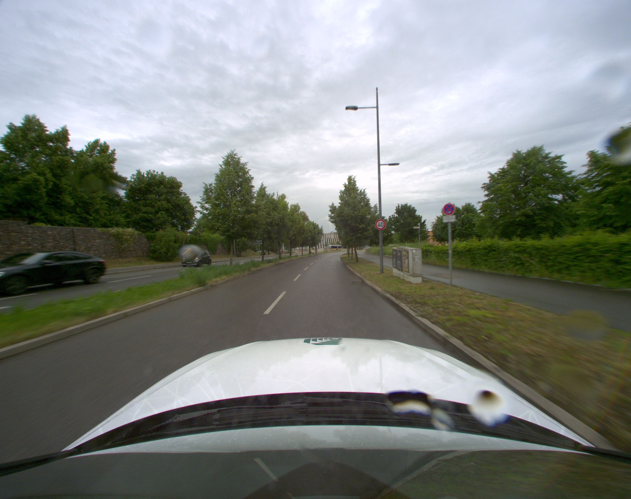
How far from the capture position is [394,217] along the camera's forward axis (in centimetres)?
4178

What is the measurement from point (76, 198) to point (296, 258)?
24.9 meters

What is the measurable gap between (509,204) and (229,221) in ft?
78.4

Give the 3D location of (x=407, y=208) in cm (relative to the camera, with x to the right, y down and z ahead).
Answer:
(1415, -638, 3828)

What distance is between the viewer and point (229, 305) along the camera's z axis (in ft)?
21.4

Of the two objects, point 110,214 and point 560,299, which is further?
point 110,214

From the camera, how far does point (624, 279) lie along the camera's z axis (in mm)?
6483

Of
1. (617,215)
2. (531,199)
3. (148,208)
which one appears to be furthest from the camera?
(148,208)

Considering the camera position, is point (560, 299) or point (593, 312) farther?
point (560, 299)

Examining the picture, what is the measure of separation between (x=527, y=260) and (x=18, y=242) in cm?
2934

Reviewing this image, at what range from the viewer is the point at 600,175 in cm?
1743

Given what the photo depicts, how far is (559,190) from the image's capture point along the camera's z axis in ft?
67.8

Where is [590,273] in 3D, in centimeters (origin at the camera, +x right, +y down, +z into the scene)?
(830, 76, 724)

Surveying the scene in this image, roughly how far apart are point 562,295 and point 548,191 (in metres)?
19.8

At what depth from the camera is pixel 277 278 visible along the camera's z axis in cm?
1275

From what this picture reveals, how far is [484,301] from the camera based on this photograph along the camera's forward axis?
228 inches

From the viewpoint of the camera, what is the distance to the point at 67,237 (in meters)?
19.1

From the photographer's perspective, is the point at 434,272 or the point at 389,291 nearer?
the point at 389,291

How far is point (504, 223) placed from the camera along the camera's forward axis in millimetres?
22342

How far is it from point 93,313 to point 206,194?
10.3m

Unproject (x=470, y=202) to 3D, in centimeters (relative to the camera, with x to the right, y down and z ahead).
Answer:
(2784, -835, 4356)

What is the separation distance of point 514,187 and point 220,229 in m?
24.5

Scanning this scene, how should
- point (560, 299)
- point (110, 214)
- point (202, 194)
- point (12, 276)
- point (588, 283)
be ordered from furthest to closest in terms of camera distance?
point (110, 214), point (202, 194), point (12, 276), point (588, 283), point (560, 299)
